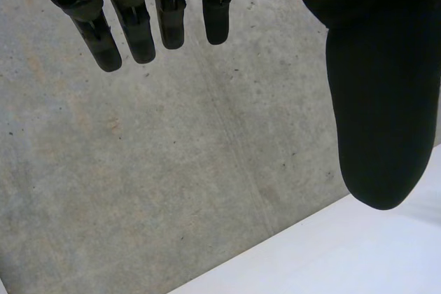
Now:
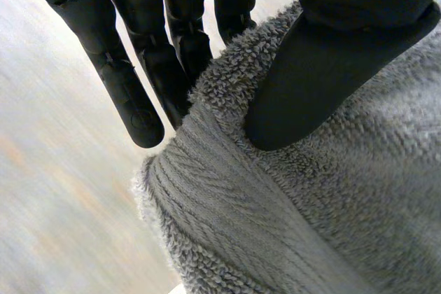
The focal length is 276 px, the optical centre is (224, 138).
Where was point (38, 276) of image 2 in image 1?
[32, 174]
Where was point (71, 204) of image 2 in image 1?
[74, 128]
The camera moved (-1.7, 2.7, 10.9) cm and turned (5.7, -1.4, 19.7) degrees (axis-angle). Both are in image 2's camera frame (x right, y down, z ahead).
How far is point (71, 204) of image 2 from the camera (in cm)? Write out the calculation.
Match in image 1: (74, 128)
Lens distortion: small
Corrected for the turn = (74, 128) rotated by (-5.7, 1.4, -19.7) degrees = (91, 205)
Disparity in x = 91 - 71 = 20 px
Pixels from centre = 91 - 224 = -133 px
Depth = (focal length × move right - pixels from centre × move ahead) / disparity = (276 × (-1.7) - (-133) × 10.9) / 20 = (-469.2 - (-1449.7)) / 20 = 980.5 / 20 = 49.0 cm
